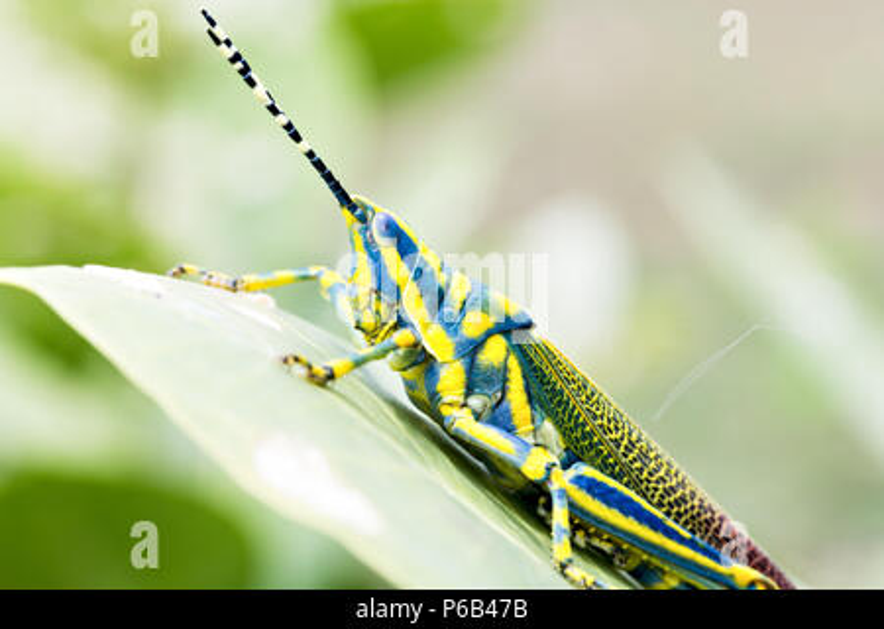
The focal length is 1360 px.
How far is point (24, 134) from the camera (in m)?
0.088
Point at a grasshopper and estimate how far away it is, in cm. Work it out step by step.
Pixel: (511, 396)
Opposite edges: (205, 18), (788, 584)
Span in the image = √((788 - 205)² + (584 - 18)²) = 813 px
Actual span ≈ 5.4 cm
Distance = focal length × actual span / span in the image = 1360 × 5.4 / 813 = 9.0 cm
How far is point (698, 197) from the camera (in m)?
0.116
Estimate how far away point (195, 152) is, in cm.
9.7
